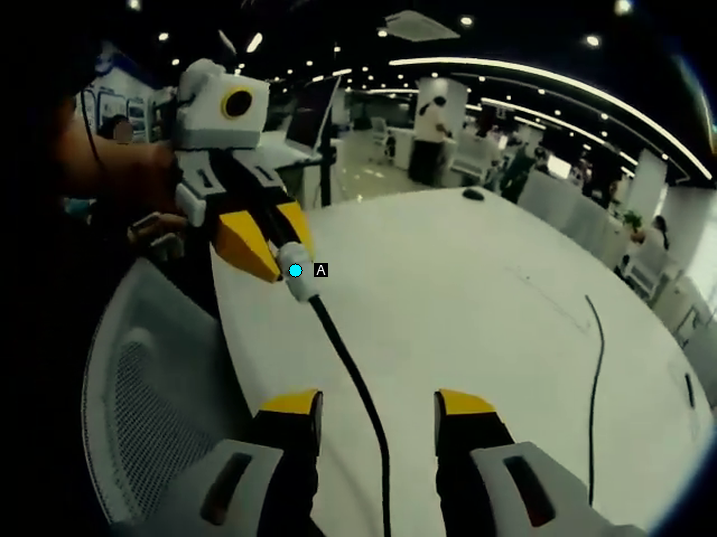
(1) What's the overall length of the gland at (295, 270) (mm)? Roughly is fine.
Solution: 35 mm.
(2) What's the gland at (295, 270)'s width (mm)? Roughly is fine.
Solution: 19 mm.
